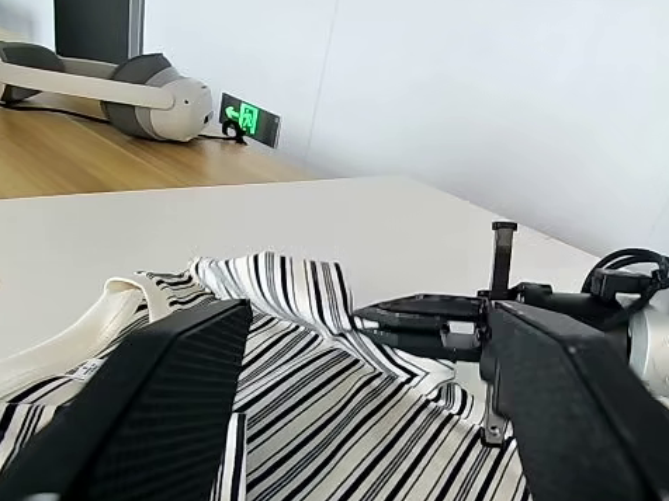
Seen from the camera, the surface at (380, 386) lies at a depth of 27 cm.
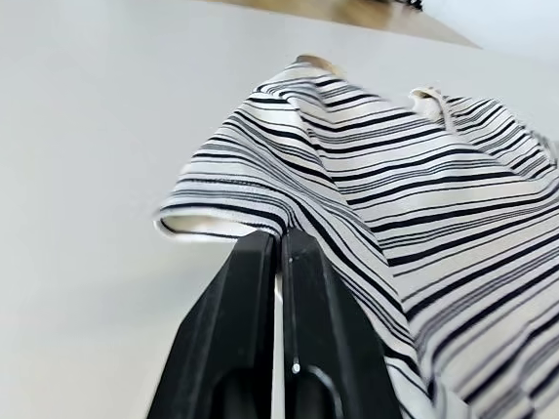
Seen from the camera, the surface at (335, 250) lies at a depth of 12 cm.
